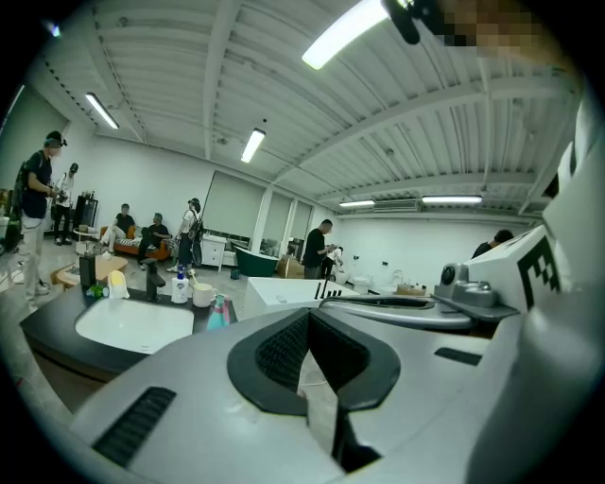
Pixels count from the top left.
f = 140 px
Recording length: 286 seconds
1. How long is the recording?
286 seconds
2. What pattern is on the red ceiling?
The ceiling is white, with ribbed panels and beams.
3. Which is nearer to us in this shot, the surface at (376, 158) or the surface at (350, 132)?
surface at (350, 132)
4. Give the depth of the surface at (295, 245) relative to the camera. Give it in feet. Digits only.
16.1
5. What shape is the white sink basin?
Rectangular with rounded corners
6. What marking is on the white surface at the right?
It has a black and white blocky square marker, like a printed tag.
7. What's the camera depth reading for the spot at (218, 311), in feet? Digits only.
1.1
